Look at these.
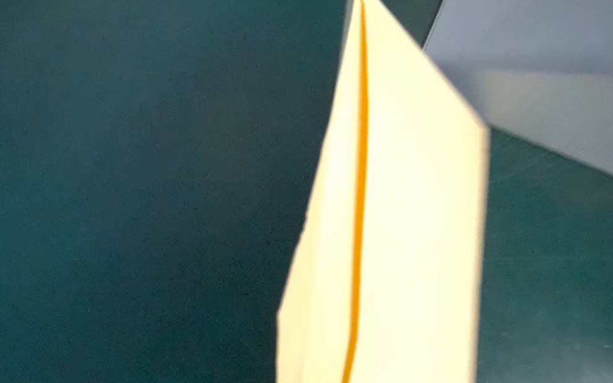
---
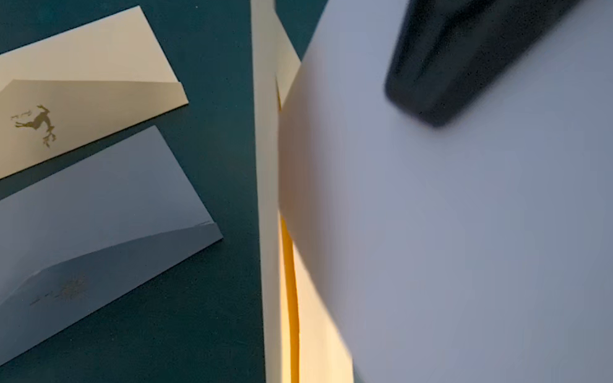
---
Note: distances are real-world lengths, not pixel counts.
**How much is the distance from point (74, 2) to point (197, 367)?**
32.2 centimetres

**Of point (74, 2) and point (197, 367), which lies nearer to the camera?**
point (197, 367)

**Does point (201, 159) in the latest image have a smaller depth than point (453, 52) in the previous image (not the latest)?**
nope

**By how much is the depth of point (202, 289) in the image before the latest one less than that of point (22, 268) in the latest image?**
6.4 centimetres

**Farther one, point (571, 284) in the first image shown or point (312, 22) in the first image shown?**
point (312, 22) in the first image shown

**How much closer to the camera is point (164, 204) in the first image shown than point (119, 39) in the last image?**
15.1 centimetres

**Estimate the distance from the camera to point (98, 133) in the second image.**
32.4 centimetres

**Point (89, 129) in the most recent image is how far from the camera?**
32.4 centimetres

